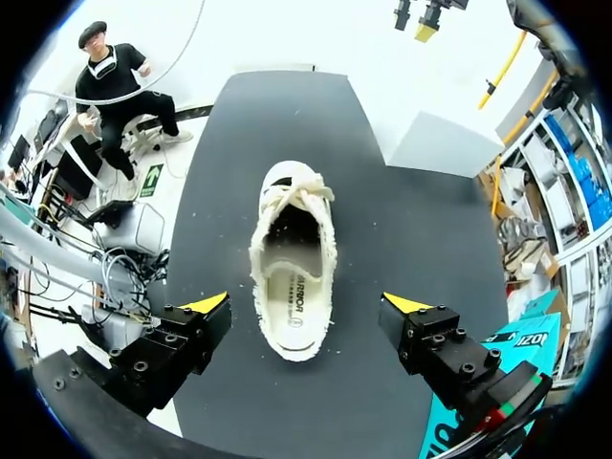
Quick check: is the shoe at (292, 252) too wide for fingers that open to 0.041 m? Write 1 for yes and 0 for no.
1
Which 3D move takes the insole at (296, 303) to the shoe at (292, 252), stated as camera left/right, up/down and forward/back distances? Round it.
Left 0.00 m; up 0.06 m; back 0.01 m.
